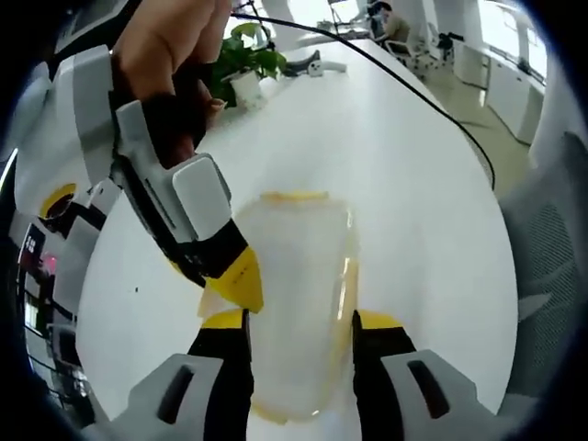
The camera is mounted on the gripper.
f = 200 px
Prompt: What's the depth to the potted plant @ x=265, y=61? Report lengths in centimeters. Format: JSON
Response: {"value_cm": 42.3}

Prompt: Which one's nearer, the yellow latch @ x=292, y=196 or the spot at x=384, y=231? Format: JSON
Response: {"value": "spot at x=384, y=231"}

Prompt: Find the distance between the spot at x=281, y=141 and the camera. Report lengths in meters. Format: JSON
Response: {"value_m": 0.348}

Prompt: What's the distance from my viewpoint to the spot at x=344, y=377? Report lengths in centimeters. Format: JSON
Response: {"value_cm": 13.5}

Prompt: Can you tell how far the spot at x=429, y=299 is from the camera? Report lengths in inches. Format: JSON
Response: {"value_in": 5.8}

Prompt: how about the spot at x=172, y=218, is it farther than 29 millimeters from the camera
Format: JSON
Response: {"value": true}

